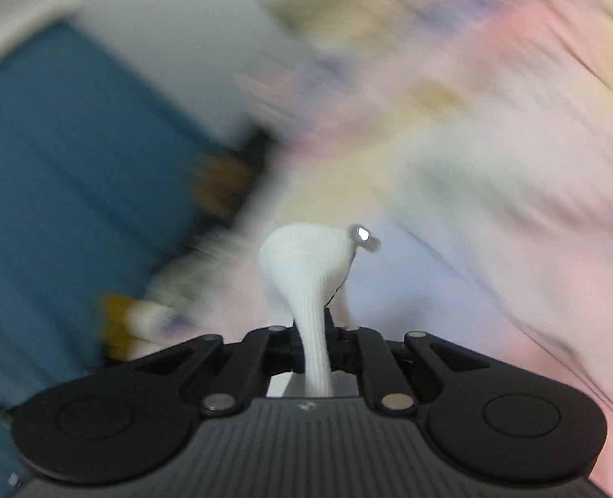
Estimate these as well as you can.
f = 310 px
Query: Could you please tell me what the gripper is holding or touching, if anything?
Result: A whitish, cloth-like item
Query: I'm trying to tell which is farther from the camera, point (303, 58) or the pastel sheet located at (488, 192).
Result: point (303, 58)
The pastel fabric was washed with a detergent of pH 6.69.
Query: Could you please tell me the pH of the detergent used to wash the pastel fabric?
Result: The detergent had a pH of 6.69.
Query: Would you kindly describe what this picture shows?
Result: A black gripper holds up a piece of whitish, cloth-like material in front of blurry pastel fabric, with a blue surface off to the left.
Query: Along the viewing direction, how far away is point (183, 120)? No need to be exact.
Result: 180 centimetres
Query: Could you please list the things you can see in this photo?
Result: Black gripper, white cloth-like item, pastel fabric, blue surface
